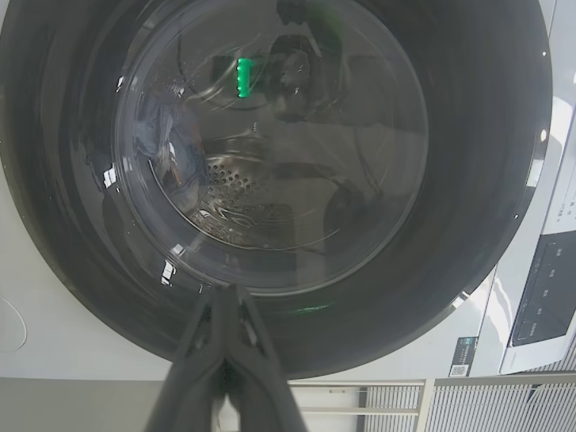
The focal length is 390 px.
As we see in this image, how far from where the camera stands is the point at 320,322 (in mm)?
420

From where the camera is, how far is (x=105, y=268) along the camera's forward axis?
1.246 feet

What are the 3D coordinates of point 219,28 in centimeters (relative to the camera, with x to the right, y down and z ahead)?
(-6.1, -16.9, 35.7)

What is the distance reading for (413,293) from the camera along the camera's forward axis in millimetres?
405

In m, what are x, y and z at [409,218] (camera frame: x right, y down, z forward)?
(0.120, 0.004, 0.396)

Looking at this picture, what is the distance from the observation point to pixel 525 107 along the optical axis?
0.336 meters

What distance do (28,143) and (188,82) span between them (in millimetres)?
160

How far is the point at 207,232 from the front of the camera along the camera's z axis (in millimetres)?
422

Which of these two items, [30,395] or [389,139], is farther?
[30,395]

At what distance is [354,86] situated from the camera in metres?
0.372

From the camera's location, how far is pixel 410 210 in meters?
0.394

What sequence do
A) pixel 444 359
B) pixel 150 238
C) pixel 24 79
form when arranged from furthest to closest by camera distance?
pixel 444 359 → pixel 150 238 → pixel 24 79

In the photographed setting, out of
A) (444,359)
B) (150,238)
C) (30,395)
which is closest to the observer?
(150,238)

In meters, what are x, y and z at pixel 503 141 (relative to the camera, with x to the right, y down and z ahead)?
(0.181, -0.061, 0.350)

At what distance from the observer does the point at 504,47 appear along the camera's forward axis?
12.79 inches

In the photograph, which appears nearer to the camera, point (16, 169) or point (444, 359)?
point (16, 169)

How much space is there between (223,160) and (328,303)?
0.624ft

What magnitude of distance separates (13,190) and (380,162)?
358mm

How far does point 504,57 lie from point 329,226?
200 millimetres

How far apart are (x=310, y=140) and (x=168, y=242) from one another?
0.186 metres

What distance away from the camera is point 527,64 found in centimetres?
32.7

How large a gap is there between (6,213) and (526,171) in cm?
52.1

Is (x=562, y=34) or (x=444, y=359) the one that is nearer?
(x=562, y=34)
